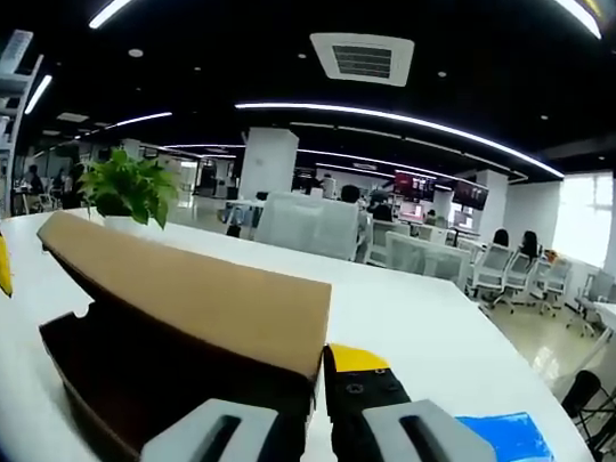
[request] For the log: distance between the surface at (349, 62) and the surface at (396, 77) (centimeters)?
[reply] 57.7cm
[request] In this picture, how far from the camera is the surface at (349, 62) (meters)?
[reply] 2.192m
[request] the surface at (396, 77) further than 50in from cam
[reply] Yes
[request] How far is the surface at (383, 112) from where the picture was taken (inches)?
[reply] 139.7in
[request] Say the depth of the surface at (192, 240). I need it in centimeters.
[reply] 92.3cm
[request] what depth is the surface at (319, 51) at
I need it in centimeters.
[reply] 209.5cm
